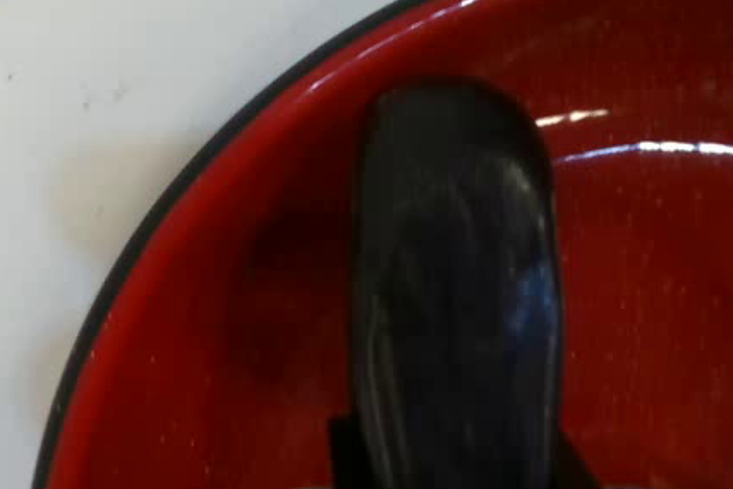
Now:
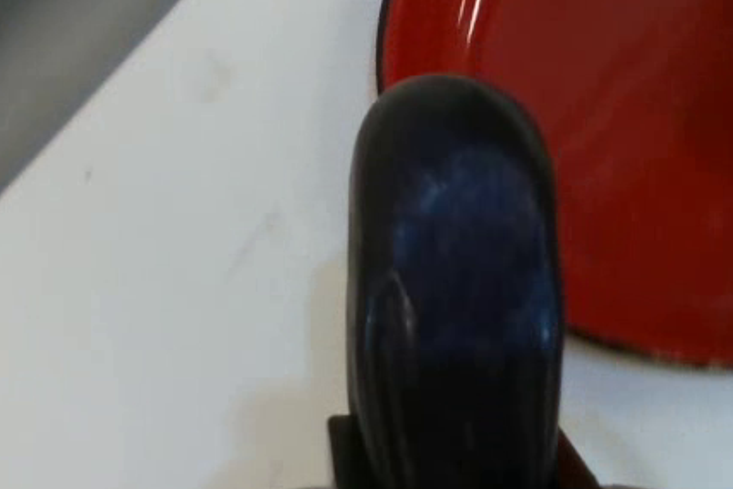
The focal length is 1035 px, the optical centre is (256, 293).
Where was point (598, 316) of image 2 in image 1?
out of view
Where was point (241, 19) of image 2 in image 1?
out of view
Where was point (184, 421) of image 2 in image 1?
out of view
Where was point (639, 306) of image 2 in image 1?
out of view
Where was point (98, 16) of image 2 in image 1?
out of view
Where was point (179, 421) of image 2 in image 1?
out of view
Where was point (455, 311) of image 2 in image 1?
moved
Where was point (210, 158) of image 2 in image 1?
out of view
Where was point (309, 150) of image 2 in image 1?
out of view
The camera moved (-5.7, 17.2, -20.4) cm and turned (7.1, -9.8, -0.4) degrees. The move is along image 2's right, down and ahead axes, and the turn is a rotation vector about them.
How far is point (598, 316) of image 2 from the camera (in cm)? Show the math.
In image 1: out of view, so can't triangulate
Depth ~ 35.7 cm
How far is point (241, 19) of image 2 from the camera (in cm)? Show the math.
In image 1: out of view, so can't triangulate
Depth ~ 45.4 cm
